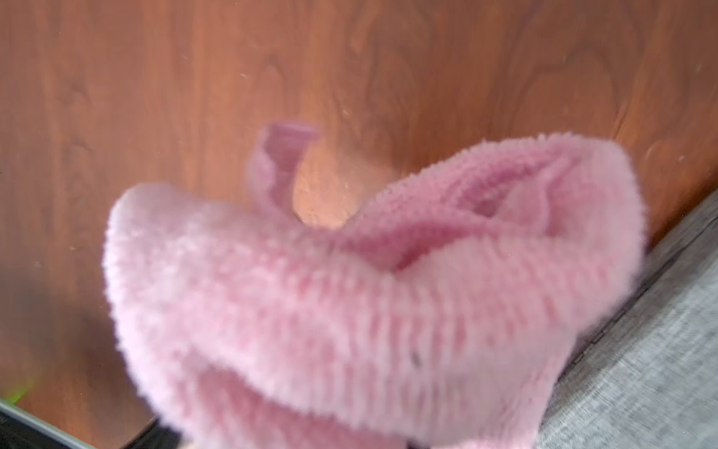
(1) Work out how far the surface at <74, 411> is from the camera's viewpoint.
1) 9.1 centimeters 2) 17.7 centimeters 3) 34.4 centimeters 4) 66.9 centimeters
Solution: 3)
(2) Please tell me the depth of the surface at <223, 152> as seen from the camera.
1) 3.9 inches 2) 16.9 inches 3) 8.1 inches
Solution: 3)
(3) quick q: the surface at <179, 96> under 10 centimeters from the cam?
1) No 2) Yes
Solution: 1)
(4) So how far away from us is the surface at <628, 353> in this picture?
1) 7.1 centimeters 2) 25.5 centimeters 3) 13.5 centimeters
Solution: 3)
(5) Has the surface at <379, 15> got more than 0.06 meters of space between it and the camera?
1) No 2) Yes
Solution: 2)
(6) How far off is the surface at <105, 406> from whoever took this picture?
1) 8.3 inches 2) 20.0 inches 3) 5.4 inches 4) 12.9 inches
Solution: 4)
